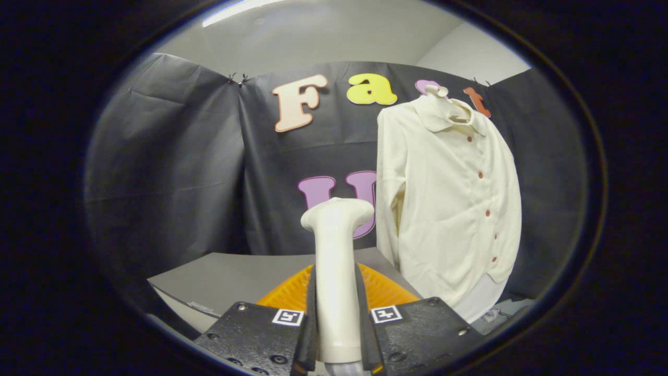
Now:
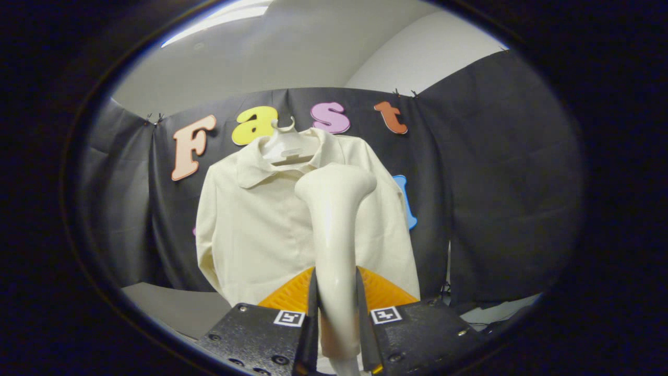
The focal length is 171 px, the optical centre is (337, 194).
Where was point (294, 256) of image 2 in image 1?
[468, 193]
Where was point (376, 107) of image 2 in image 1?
[465, 90]
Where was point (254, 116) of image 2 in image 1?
[366, 80]
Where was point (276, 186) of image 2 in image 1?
[452, 135]
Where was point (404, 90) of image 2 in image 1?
[480, 79]
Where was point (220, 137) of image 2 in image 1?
[332, 95]
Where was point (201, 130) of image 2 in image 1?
[311, 87]
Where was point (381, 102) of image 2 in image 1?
[468, 87]
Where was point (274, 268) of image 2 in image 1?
[457, 202]
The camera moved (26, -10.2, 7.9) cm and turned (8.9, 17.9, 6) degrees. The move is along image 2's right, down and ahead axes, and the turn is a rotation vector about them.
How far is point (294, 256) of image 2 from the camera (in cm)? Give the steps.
In image 1: (468, 193)
Lens distortion: too large to triangulate
Depth by eye ≈ 28.3 cm
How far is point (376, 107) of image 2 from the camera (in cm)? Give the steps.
In image 1: (465, 90)
Lens distortion: too large to triangulate
Depth by eye ≈ 93.5 cm
